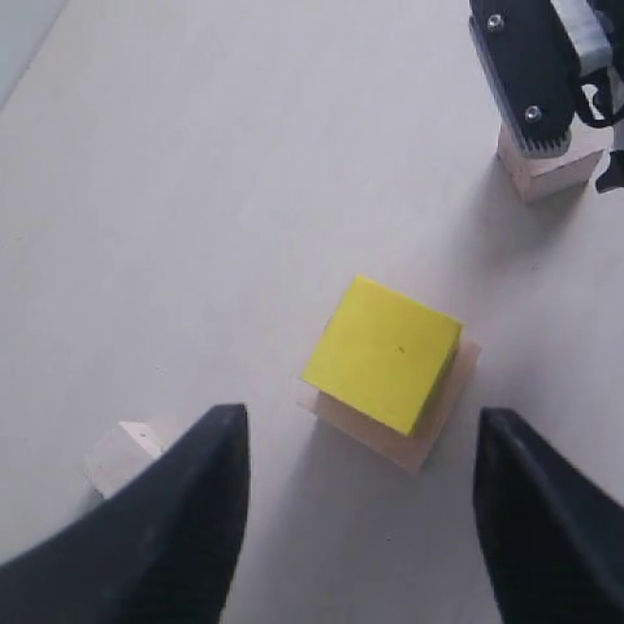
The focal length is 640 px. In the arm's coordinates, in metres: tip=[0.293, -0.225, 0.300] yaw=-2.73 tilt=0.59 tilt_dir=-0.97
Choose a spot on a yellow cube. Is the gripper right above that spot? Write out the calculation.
Yellow cube: pixel (381, 352)
Going straight down, the gripper lands at: (413, 436)
Gap right in the picture ≈ -0.015 m
Gap up in the picture ≈ 0.039 m
Picture right, in the arm's axes = (cos(yaw), sin(yaw)) = (cos(-2.73), sin(-2.73)) = (-0.916, -0.400)
Picture up, in the arm's axes = (-sin(yaw), cos(yaw)) = (0.400, -0.916)
Move = gap right × picture right + gap up × picture up = -0.015 × (-0.916, -0.400) + 0.039 × (0.400, -0.916) = (0.029, -0.030) m
New position = tip + move = (0.293, -0.225) + (0.029, -0.030) = (0.322, -0.255) m
Length of the move = √(0.029² + (-0.030)²) = 0.042 m
Lined up (within 0.02 m)? 0.042 ≥ 0.02, so no
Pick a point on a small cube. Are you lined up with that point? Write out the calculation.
Small cube: pixel (122, 455)
Going straight down, the gripper lands at: (413, 436)
Gap right in the picture ≈ -0.190 m
Gap up in the picture ≈ -0.014 m
Picture right, in the arm's axes = (cos(yaw), sin(yaw)) = (cos(-2.73), sin(-2.73)) = (-0.916, -0.400)
Picture up, in the arm's axes = (-sin(yaw), cos(yaw)) = (0.400, -0.916)
Move = gap right × picture right + gap up × picture up = -0.190 × (-0.916, -0.400) + (-0.014) × (0.400, -0.916) = (0.168, 0.089) m
New position = tip + move = (0.293, -0.225) + (0.168, 0.089) = (0.461, -0.136) m
Length of the move = √(0.168² + 0.089²) = 0.190 m
Lined up (within 0.02 m)? 0.190 ≥ 0.02, so no
